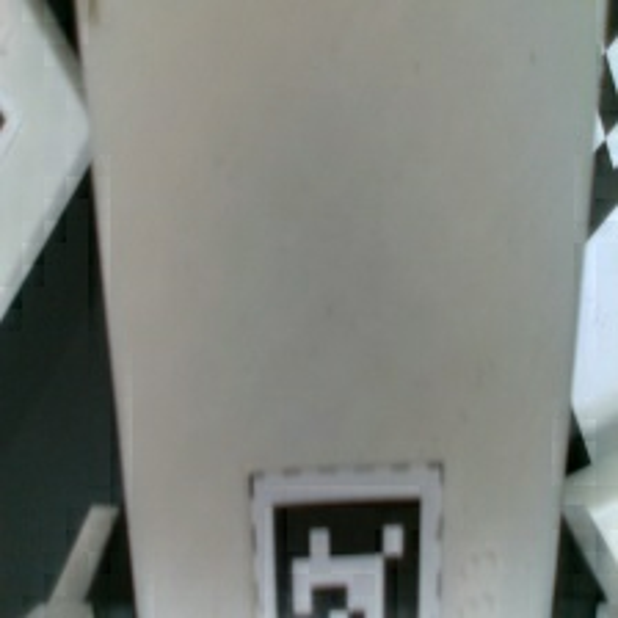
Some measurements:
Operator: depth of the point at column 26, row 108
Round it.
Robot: roughly 10 centimeters
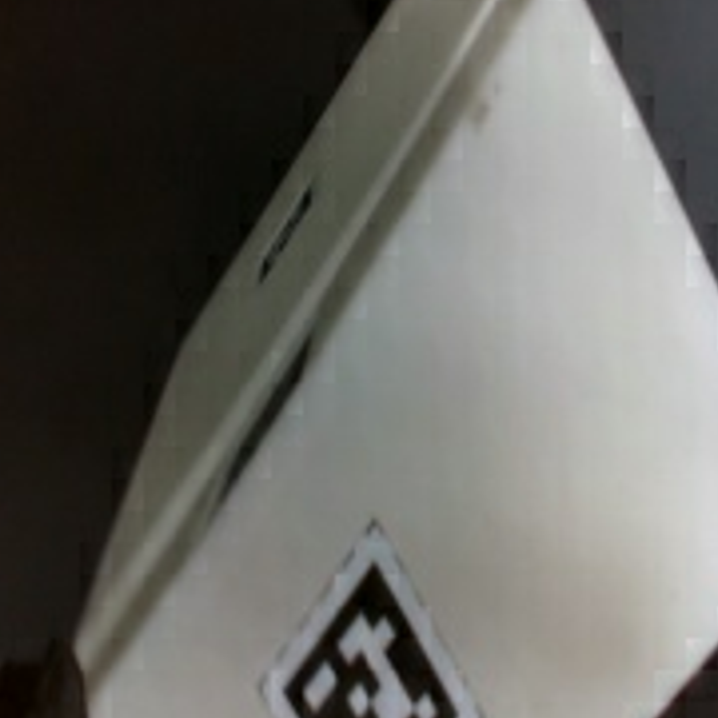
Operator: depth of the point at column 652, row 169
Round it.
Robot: roughly 9 centimeters
